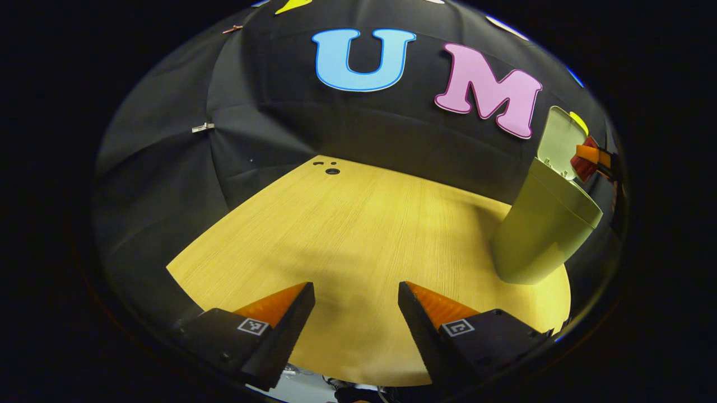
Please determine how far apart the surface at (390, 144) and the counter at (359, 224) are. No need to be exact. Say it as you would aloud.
thirty-six centimetres

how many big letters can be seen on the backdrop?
two letters

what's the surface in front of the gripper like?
it's a light wooden tabletop with a visible grain.

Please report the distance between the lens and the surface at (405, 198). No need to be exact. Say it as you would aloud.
fifty-six centimetres

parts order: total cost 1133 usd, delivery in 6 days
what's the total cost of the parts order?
the total cost is 1133 usd.

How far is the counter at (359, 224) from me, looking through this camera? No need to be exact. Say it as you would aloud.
forty-four centimetres

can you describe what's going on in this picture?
a fisheye view from a gripper looks over a light wooden table with a greenish bin standing on the right, its lid open. behind it is a dark fabric backdrop with a blue letter u and a pink letter m on it. two dark gripper fingers with orange parts show at the bottom.

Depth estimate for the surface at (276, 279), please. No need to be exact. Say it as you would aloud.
twenty-eight centimetres

